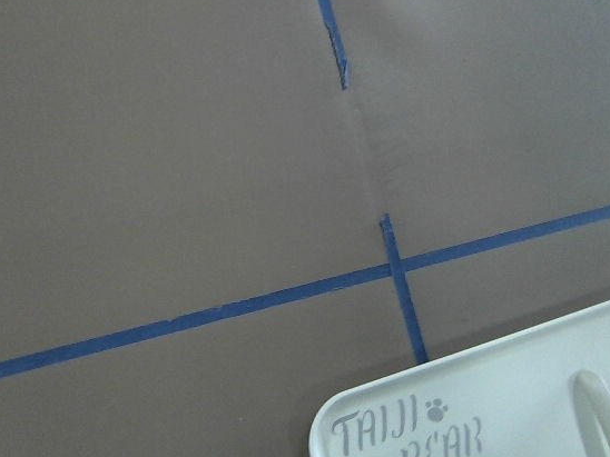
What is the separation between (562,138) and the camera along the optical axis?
0.429m

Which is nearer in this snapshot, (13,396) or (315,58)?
(13,396)

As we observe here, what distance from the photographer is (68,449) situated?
0.329 metres

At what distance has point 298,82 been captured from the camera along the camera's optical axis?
0.401 metres

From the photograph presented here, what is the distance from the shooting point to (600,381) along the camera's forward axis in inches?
15.44

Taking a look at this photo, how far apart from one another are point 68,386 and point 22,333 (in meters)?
0.046

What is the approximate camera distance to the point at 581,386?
0.390m

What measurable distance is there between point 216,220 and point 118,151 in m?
0.086

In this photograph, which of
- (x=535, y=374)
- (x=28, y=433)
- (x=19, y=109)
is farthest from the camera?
(x=535, y=374)

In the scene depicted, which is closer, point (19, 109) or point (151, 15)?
point (19, 109)

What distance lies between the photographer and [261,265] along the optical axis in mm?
371

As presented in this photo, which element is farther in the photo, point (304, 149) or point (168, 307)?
point (304, 149)

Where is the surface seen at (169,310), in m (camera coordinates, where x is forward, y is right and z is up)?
(0.356, -0.093, -0.056)

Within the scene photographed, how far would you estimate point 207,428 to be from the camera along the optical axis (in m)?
0.345

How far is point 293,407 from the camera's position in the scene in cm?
35.6

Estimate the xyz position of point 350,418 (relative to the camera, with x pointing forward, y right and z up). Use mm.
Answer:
(357, 31, -130)

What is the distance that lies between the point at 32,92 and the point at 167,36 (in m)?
0.105

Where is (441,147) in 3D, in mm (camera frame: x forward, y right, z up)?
(410, 108, 64)

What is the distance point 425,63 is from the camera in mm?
422

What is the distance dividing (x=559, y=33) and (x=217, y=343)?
1.264ft

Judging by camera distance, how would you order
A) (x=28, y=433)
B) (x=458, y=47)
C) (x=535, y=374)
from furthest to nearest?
(x=458, y=47)
(x=535, y=374)
(x=28, y=433)

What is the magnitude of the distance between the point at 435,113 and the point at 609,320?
210mm

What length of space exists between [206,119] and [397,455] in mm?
275
